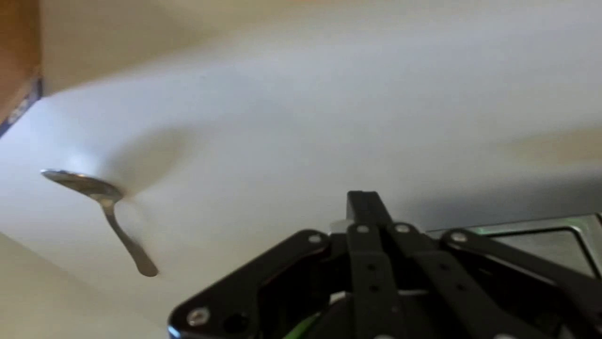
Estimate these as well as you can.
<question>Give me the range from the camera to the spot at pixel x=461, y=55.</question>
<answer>It's about 13.5 cm away.</answer>
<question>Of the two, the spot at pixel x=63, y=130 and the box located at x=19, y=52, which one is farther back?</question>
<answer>The more distant is the spot at pixel x=63, y=130.</answer>
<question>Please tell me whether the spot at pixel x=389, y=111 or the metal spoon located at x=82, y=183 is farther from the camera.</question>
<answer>It's the metal spoon located at x=82, y=183.</answer>
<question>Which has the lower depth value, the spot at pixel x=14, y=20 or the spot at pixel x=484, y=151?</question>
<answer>The spot at pixel x=14, y=20 is nearer.</answer>
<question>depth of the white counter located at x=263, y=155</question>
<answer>Looks like 18.7 cm.</answer>
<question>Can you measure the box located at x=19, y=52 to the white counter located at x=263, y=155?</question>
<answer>About 11.1 cm apart.</answer>
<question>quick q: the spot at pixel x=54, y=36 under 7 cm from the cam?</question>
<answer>No</answer>
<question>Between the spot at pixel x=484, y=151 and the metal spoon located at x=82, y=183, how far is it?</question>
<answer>I'd say 23.0 cm.</answer>
